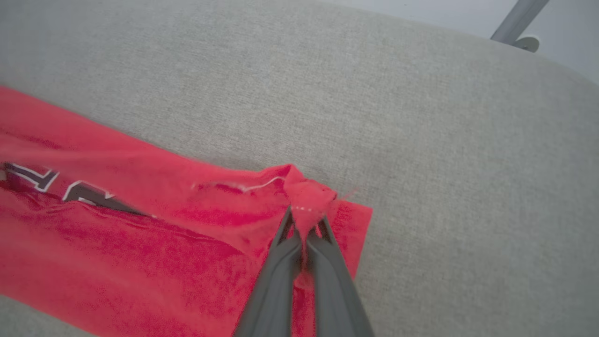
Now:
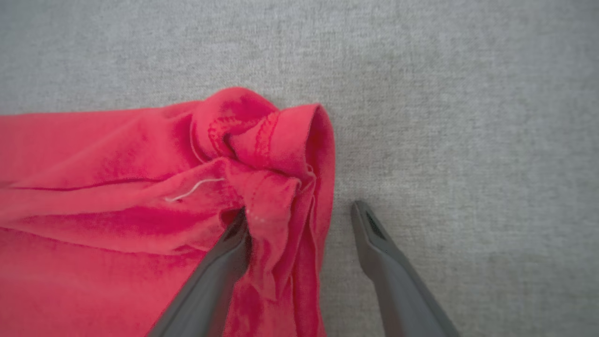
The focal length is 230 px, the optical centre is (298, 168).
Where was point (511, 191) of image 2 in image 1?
[454, 324]
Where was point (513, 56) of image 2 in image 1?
[476, 240]
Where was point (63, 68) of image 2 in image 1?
[184, 129]
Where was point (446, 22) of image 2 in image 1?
[444, 205]
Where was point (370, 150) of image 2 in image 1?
[381, 271]
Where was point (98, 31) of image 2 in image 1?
[219, 114]
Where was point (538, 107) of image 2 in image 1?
[482, 277]
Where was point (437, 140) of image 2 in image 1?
[420, 279]
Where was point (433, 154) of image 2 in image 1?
[416, 287]
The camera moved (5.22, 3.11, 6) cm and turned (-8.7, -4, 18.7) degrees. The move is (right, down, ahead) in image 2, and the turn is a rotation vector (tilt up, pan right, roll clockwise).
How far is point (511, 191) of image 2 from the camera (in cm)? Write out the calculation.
Match in image 1: (454, 324)
Lens distortion: too large to triangulate
Depth ~ 8.5 cm
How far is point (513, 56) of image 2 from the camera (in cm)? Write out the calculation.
Match in image 1: (476, 240)
Lens distortion: too large to triangulate
Depth ~ 9.4 cm
